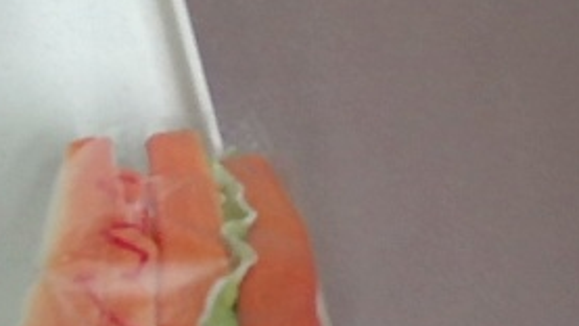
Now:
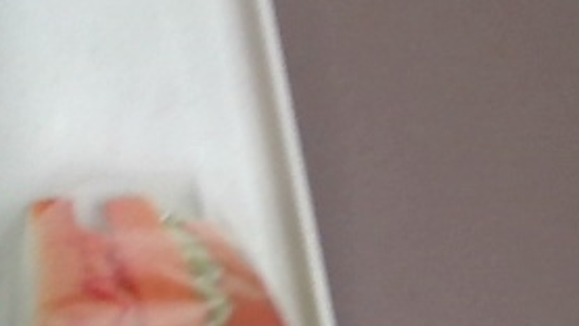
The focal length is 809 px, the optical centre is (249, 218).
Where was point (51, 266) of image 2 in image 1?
moved
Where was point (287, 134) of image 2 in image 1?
out of view
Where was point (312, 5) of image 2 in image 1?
out of view
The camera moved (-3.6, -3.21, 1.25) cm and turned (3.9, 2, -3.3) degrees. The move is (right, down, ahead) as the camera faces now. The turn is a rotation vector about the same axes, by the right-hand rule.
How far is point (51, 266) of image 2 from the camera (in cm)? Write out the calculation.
Match in image 1: it moved, so can't triangulate
Depth ≈ 16.8 cm
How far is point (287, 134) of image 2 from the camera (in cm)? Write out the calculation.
Match in image 1: out of view, so can't triangulate
Depth ≈ 21.3 cm
